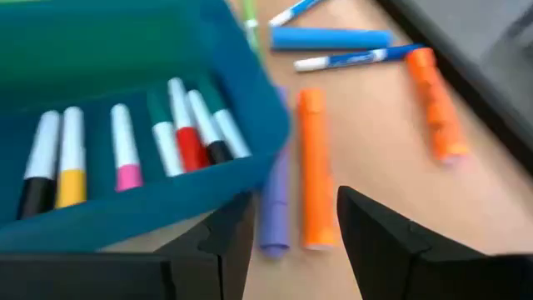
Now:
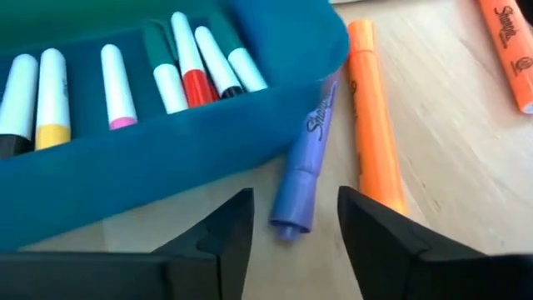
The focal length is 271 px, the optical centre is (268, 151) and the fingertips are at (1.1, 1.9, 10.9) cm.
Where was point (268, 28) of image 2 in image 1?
[244, 97]
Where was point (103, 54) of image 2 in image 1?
[114, 112]
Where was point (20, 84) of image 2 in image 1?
[46, 136]
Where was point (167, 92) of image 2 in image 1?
[164, 145]
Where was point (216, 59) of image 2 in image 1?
[203, 118]
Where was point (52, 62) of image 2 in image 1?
[73, 118]
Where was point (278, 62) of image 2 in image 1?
[251, 123]
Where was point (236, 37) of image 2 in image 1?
[219, 99]
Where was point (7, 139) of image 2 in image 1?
[34, 181]
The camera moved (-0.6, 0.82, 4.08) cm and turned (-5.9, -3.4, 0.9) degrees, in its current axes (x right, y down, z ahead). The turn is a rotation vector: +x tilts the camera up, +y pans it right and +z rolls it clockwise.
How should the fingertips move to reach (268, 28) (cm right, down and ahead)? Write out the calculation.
Match in image 1: (244, 97)
Lens distortion: small
Without the rotation = (244, 97) rotated by (5.9, 3.4, -0.9) degrees = (259, 68)
Shift in y = 68 - 28 = 40 px
Pixels from centre = 68 - 151 = -83 px
Depth = (focal length * move down - pixels from centre * move ahead) / shift = (271 * 0.82 - (-83) * 4.08) / 40 = (222.22 - (-338.64)) / 40 = 560.86 / 40 = 14.0 cm
Right of the camera = (x - centre x) * depth / focal length = (268 - 268) * 14.0 / 271 = 0.0 cm
Down from the camera = (y - centre y) * depth / focal length = (28 - 151) * 14.0 / 271 = -6.4 cm
Offset = (right, down, depth) - fingertips = (0.0, -6.4, 14.0) - (1.1, 1.9, 10.9) = (-1.1, -8.3, 3.1) cm
If I closed now, would that point be between the fingertips? no
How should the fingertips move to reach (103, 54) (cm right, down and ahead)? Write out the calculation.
Match in image 1: (114, 112)
Lens distortion: small
Without the rotation = (114, 112) rotated by (5.9, 3.4, -0.9) degrees = (131, 87)
Shift in y = 87 - 54 = 33 px
Pixels from centre = 87 - 151 = -64 px
Depth = (focal length * move down - pixels from centre * move ahead) / shift = (271 * 0.82 - (-64) * 4.08) / 33 = (222.22 - (-261.12)) / 33 = 483.34 / 33 = 14.6 cm
Right of the camera = (x - centre x) * depth / focal length = (103 - 268) * 14.6 / 271 = -8.9 cm
Down from the camera = (y - centre y) * depth / focal length = (54 - 151) * 14.6 / 271 = -5.2 cm
Offset = (right, down, depth) - fingertips = (-8.9, -5.2, 14.6) - (1.1, 1.9, 10.9) = (-10.0, -7.1, 3.7) cm
If I closed now, would that point be between the fingertips? no
